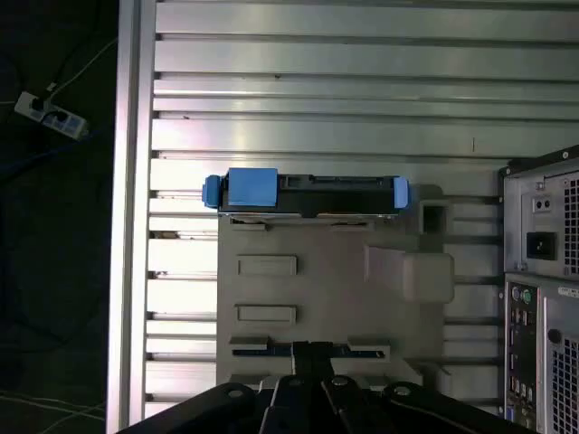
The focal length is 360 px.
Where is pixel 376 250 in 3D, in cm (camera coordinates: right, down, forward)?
(7.7, 2.6, 31.1)

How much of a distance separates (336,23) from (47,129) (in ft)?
3.834

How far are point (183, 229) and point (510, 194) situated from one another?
0.318m

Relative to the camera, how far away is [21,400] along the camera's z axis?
1.147 metres

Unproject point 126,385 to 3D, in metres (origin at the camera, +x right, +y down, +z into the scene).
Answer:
(-0.157, 0.161, 0.347)

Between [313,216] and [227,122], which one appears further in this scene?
[227,122]

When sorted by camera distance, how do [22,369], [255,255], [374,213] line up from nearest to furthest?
[374,213] < [255,255] < [22,369]

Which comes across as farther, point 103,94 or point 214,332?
point 103,94

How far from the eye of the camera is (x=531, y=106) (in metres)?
0.357

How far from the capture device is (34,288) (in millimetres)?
1152

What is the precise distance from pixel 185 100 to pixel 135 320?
0.222m

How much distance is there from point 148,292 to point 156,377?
0.272ft

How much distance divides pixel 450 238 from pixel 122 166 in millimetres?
330

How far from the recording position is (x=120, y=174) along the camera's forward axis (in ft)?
1.151

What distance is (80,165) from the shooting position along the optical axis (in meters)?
1.165

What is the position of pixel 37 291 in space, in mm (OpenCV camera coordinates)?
(-811, 229, 1152)

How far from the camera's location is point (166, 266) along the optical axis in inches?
13.80

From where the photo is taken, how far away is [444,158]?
0.354 m

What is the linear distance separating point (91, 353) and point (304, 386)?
1283 mm

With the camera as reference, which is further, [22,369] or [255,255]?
[22,369]

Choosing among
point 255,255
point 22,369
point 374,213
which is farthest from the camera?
point 22,369

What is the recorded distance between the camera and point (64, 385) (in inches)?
45.31

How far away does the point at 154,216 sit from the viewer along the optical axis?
35.3 cm
